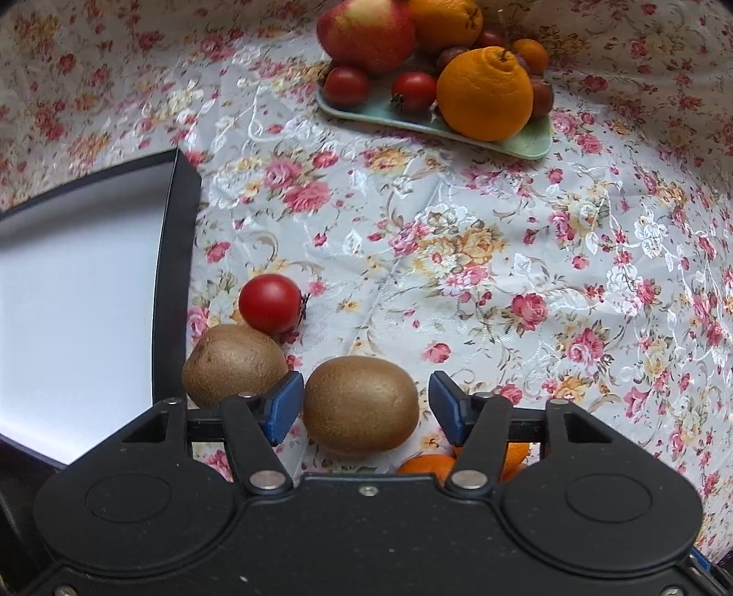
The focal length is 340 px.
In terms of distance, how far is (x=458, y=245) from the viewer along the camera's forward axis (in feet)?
0.675

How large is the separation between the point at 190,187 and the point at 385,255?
0.448 feet

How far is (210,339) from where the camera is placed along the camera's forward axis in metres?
0.155

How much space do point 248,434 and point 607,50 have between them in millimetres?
381

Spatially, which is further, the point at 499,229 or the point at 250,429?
the point at 499,229

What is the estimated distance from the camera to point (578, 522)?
0.042 meters

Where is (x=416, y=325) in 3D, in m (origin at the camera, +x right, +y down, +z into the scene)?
(0.027, 0.015, 0.195)

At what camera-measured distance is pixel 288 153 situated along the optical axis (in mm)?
223

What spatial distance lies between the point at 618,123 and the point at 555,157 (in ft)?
0.382

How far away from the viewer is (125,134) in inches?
9.37

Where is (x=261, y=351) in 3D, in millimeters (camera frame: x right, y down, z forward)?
(-53, 26, 161)

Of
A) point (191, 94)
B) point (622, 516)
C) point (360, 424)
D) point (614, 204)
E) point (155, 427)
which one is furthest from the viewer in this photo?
point (191, 94)

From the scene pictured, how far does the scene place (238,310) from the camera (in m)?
0.197

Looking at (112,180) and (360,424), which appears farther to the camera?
(112,180)

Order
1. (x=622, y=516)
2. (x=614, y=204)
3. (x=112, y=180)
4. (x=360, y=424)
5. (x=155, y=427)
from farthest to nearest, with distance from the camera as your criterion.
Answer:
1. (x=614, y=204)
2. (x=112, y=180)
3. (x=360, y=424)
4. (x=155, y=427)
5. (x=622, y=516)

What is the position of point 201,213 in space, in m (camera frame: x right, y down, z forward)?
(-0.117, -0.059, 0.213)

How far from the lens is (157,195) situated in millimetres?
209

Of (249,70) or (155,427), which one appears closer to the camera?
(155,427)

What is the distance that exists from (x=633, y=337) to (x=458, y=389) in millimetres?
172

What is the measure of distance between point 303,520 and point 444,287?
16.3cm

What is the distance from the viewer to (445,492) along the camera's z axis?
0.057 m

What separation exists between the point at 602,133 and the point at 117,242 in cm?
41.8

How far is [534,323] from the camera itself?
0.631 ft
